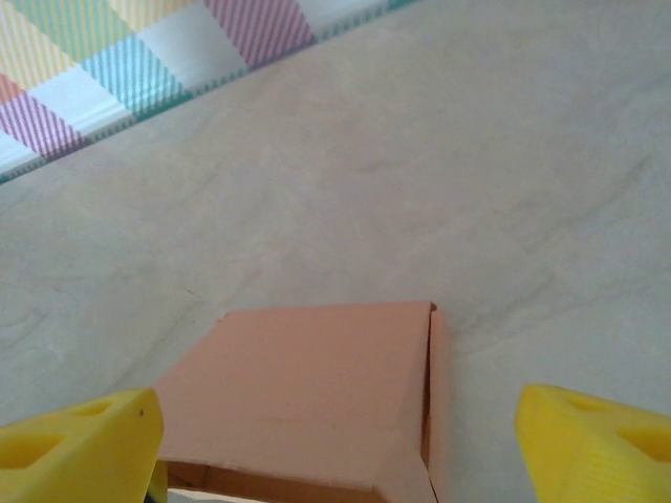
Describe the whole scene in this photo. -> A salmon-coloured cardboard box sits on a pale, marbled surface, near the bottom of the view between two yellow gripper fingers. A colourful checked cloth with a teal edge crosses the top left corner.
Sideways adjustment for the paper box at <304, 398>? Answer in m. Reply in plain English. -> The left/right gap between the gripper fingers and the paper box at <304, 398> measures 0.014 m left.
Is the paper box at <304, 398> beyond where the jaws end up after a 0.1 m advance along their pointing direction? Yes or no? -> No.
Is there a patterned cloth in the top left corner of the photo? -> Yes, there is a patterned cloth there.
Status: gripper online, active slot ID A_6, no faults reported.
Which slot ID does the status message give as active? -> A_6
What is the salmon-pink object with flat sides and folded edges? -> It is a cardboard box.
